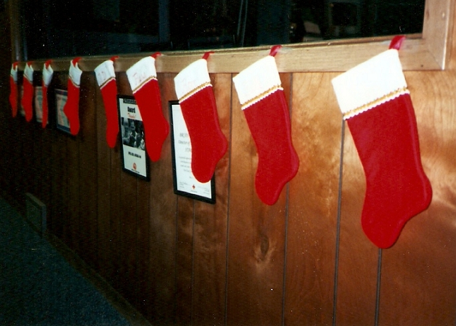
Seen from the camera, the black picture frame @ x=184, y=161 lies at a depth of 6.3 ft.
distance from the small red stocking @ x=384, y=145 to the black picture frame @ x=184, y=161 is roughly 2.4 ft
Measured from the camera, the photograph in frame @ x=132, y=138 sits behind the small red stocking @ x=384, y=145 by 2.7 ft.
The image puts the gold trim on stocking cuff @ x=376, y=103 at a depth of 4.4 ft.
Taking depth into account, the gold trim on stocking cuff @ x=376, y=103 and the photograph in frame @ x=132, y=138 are 3.4 ft apart.
